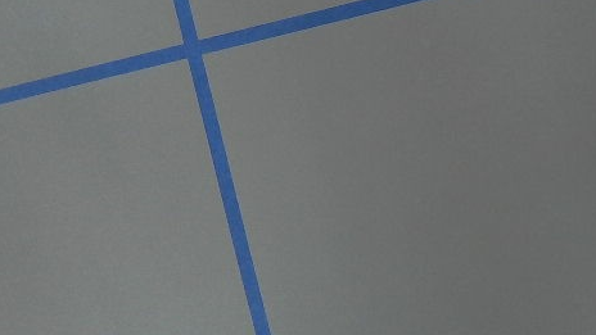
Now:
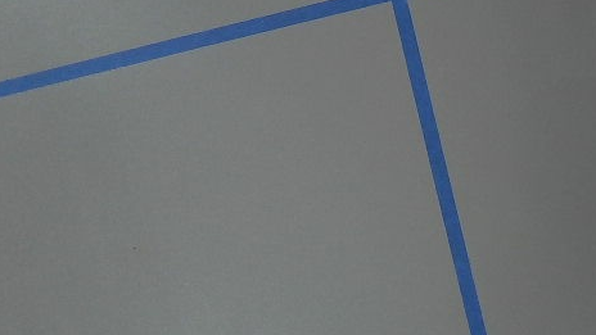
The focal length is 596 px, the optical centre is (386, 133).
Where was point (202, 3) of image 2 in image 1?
[8, 58]
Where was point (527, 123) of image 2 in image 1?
[316, 174]
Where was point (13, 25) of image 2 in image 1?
out of view
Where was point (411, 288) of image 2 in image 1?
[209, 328]
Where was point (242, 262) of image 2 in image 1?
[49, 304]
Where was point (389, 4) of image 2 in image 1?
[185, 62]
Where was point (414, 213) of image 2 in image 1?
[211, 259]
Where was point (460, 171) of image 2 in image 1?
[254, 219]
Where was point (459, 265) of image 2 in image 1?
[253, 307]
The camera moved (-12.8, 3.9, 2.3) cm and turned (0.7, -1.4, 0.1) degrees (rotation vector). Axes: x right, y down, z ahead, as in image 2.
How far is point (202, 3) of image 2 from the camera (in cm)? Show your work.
Match in image 1: (8, 58)
Lens distortion: small
With the camera's turn undone = (8, 58) rotated by (-0.7, 1.4, -0.1) degrees = (29, 67)
Shift in x = 29 − 202 = -173 px
Pixels from centre = 29 − 386 = -357 px
Depth = (focal length × move right − pixels from centre × move ahead) / shift = (596 × (-12.8) − (-357) × 2.3) / (-173) = (-7628.8 − (-821.1)) / (-173) = -6807.7 / (-173) = 39.4 cm
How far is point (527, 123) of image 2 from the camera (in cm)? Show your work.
Match in image 1: (316, 174)
Lens distortion: small
With the camera's turn undone = (316, 174) rotated by (-0.7, 1.4, -0.1) degrees = (331, 181)
Shift in x = 331 − 527 = -196 px
Pixels from centre = 331 − 386 = -55 px
Depth = (focal length × move right − pixels from centre × move ahead) / shift = (596 × (-12.8) − (-55) × 2.3) / (-196) = (-7628.8 − (-126.5)) / (-196) = -7502.3 / (-196) = 38.3 cm
